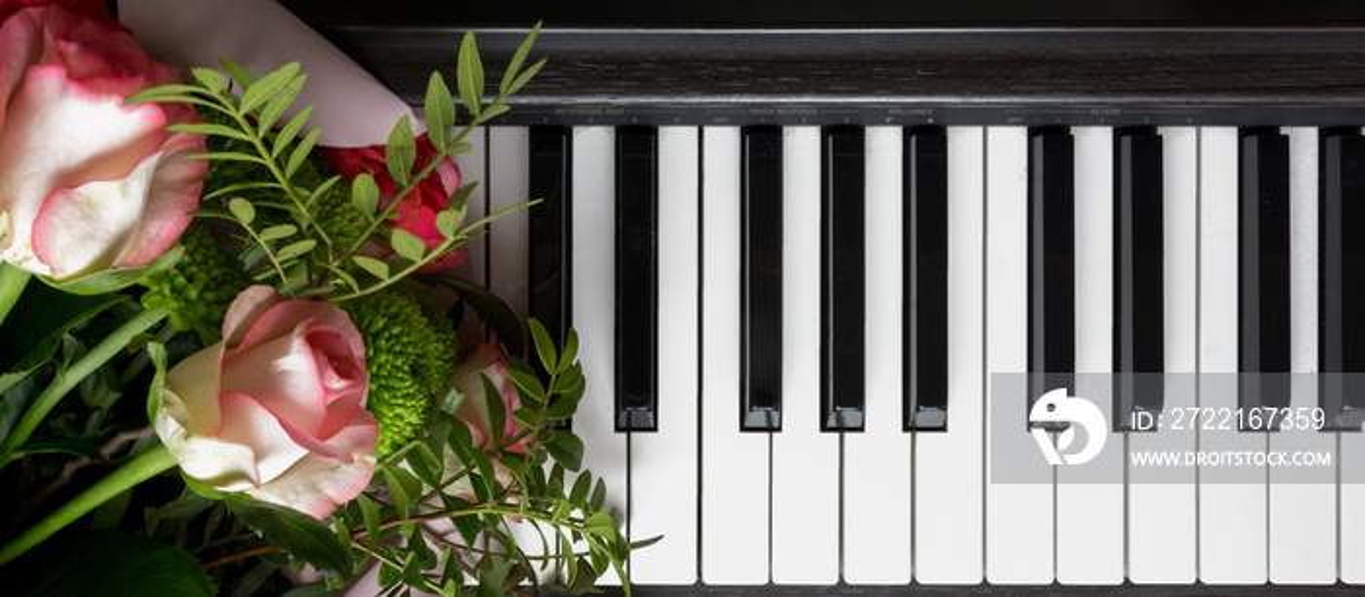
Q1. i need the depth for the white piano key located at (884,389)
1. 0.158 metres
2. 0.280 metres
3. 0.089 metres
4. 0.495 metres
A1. 4.

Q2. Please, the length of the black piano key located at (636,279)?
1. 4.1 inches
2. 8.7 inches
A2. 1.

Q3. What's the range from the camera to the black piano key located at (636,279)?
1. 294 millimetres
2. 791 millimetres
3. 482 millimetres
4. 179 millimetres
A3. 3.

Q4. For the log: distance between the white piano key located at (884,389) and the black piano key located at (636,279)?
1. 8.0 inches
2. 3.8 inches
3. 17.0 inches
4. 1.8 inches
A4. 2.

